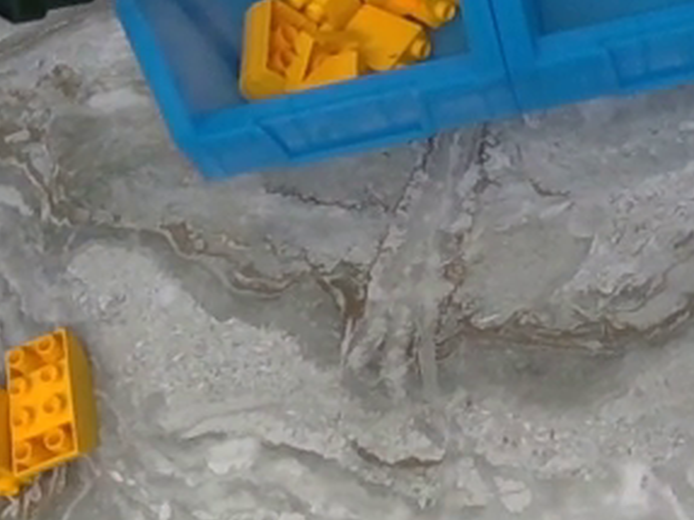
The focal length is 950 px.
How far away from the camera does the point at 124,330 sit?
466 millimetres

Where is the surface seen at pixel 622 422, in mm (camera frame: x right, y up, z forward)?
(108, -63, 359)

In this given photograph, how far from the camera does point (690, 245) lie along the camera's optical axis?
382 mm

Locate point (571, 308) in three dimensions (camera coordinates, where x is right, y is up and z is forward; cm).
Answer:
(9.4, -2.0, 38.9)

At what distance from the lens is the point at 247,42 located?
0.477m

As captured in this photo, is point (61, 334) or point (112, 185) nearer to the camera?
point (61, 334)

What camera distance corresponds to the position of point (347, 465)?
1.291 feet

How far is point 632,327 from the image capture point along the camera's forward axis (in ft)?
1.232

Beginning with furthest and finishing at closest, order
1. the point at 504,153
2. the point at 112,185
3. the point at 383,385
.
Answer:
the point at 112,185, the point at 504,153, the point at 383,385

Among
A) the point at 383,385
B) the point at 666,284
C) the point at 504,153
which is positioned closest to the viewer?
the point at 666,284

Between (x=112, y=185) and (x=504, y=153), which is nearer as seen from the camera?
(x=504, y=153)

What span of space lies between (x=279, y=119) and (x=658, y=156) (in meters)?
0.168

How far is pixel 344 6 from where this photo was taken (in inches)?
18.77

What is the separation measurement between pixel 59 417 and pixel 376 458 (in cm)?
14.6

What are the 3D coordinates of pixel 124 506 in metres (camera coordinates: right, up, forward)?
(-0.096, -0.108, 0.422)

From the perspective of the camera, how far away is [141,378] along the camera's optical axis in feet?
1.476

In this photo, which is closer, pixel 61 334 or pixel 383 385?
pixel 383 385

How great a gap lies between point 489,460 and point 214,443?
4.88 inches

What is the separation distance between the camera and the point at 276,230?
1.515 ft

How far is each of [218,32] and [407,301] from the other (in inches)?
6.51

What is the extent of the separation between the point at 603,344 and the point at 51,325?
27.1 centimetres

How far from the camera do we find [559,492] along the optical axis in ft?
1.169

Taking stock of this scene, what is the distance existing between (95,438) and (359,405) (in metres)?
0.126
